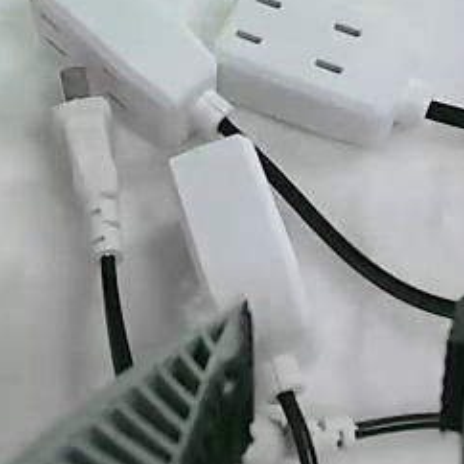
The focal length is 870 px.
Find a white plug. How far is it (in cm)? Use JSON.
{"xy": [307, 64], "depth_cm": 19.1}
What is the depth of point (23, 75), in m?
0.21
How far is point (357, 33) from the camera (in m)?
0.20
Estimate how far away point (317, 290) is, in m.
0.18
